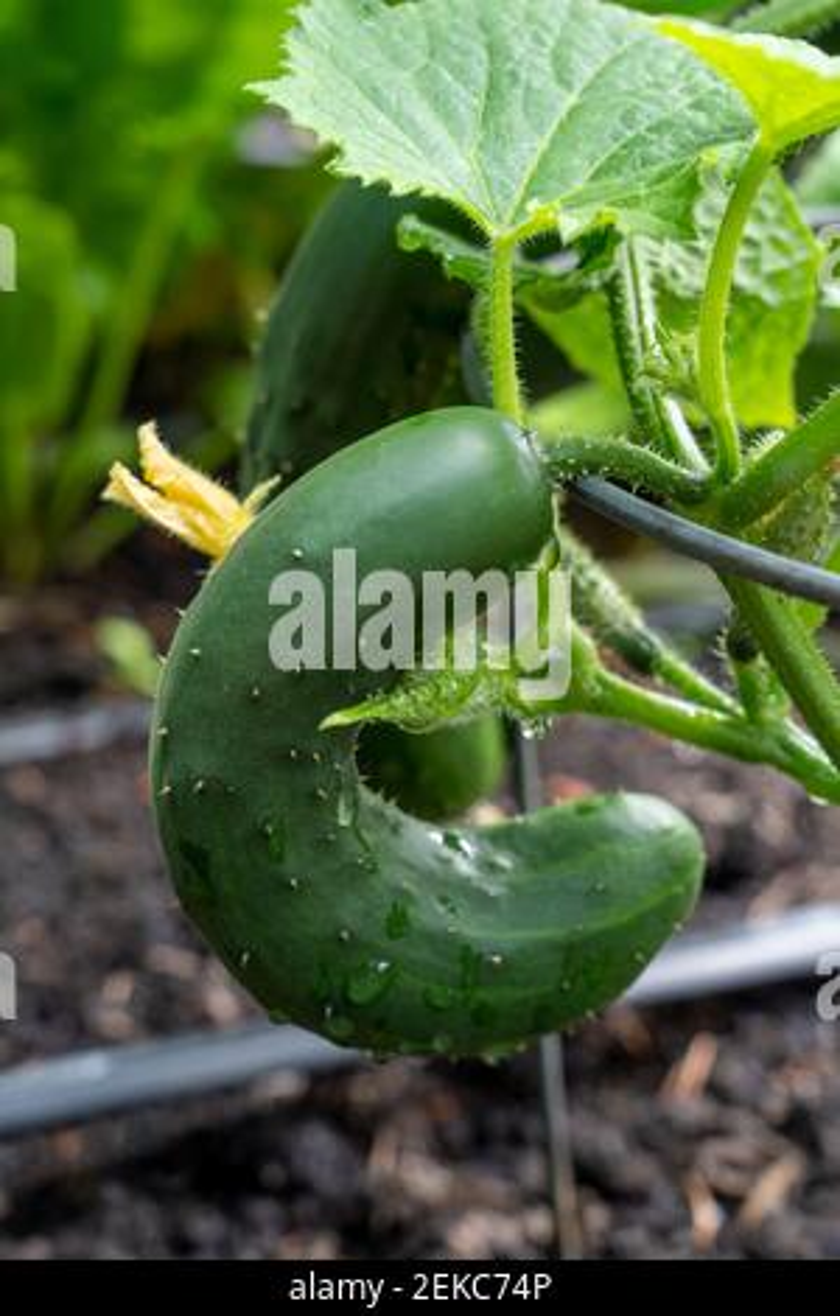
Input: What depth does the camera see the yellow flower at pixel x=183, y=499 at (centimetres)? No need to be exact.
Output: The yellow flower at pixel x=183, y=499 sits about 74 centimetres away.
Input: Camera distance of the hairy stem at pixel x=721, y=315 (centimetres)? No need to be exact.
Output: Its depth is about 70 centimetres.
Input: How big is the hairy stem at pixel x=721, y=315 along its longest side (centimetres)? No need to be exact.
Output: I'd say 8 centimetres.
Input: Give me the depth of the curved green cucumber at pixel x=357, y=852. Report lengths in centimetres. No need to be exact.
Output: Depth: 73 centimetres.
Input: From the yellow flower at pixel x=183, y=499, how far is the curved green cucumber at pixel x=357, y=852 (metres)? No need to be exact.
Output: Best guess: 0.10 metres.
